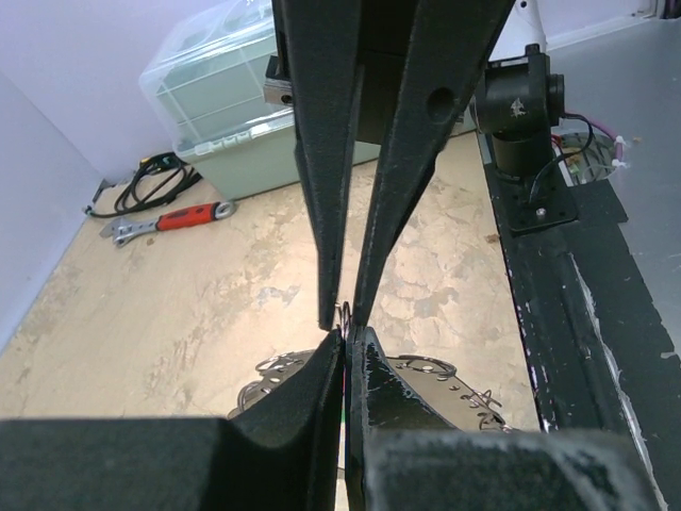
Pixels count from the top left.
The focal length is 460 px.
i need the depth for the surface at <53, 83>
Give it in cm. Approximately 83.1 cm.
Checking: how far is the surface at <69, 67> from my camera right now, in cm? Approximately 80.5 cm.
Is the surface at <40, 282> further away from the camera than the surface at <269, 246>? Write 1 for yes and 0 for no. 1
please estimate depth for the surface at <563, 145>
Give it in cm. Approximately 52.5 cm.
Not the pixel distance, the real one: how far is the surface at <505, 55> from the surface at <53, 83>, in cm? Approximately 78.0 cm.
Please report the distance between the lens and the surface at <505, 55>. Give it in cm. Approximately 41.2 cm.
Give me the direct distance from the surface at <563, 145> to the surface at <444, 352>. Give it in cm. Approximately 29.9 cm.
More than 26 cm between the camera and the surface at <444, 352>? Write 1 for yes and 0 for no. 1
